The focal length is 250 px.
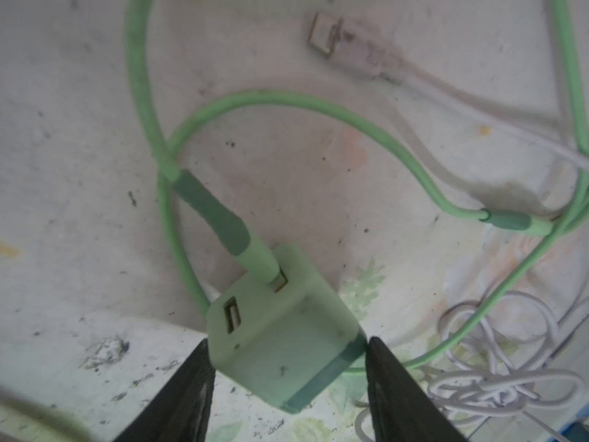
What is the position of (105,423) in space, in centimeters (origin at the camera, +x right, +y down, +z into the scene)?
(-8.2, 8.2, 10.9)

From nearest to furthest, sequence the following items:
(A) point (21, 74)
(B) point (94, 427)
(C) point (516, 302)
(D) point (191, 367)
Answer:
(A) point (21, 74) → (D) point (191, 367) → (B) point (94, 427) → (C) point (516, 302)

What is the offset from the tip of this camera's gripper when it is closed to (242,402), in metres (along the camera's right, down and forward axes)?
(-0.024, 0.038, 0.032)

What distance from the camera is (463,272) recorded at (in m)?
0.14

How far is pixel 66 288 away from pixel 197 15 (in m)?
0.09

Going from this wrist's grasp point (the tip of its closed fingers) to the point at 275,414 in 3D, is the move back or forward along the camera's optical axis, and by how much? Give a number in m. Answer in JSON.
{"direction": "forward", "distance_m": 0.045}

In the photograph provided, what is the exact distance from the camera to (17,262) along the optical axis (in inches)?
2.86

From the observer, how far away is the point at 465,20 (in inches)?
3.14

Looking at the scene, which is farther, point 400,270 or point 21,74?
point 400,270

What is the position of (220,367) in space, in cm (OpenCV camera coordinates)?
(-2.1, 3.9, 7.2)

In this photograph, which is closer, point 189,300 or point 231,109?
point 231,109

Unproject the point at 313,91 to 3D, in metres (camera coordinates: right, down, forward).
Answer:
(0.006, -0.037, 0.075)

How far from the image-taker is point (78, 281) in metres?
0.08

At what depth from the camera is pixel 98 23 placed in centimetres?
5.6

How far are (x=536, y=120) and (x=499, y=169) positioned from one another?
22 mm

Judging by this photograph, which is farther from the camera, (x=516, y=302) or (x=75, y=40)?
(x=516, y=302)

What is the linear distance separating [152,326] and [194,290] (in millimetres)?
22

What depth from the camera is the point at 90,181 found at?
0.07 metres

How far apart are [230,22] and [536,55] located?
11.2 centimetres

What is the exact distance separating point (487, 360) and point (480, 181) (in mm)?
145

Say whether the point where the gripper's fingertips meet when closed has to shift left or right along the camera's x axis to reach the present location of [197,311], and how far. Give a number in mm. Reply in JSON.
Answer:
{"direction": "left", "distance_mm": 36}

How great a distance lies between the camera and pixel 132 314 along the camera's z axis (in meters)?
0.09

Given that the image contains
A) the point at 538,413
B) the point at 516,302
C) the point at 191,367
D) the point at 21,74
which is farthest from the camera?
the point at 538,413

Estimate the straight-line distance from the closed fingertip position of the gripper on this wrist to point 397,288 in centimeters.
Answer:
6.3

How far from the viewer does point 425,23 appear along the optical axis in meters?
0.08

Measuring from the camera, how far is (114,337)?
9.2 centimetres

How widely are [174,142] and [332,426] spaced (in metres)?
0.18
